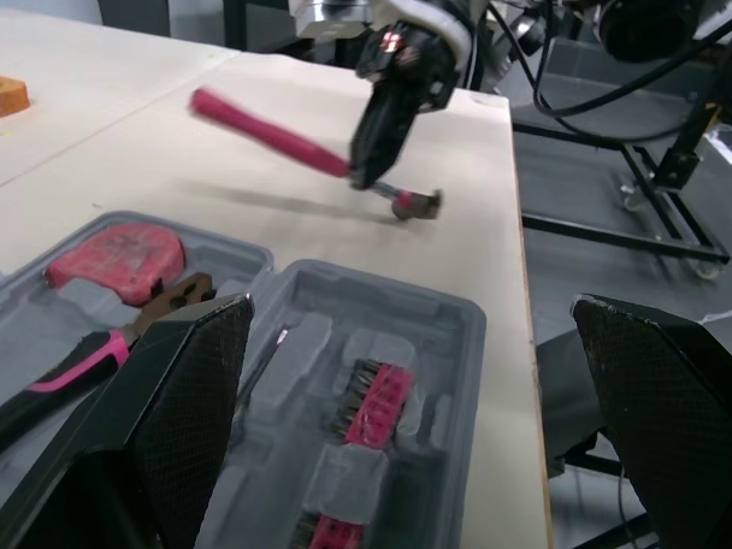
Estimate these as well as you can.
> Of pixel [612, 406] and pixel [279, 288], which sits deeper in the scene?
pixel [279, 288]
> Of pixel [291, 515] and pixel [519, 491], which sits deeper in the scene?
pixel [519, 491]
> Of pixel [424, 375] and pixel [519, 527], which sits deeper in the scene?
pixel [424, 375]
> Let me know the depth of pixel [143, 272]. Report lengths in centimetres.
26.1
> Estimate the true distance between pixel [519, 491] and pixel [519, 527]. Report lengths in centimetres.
1.6
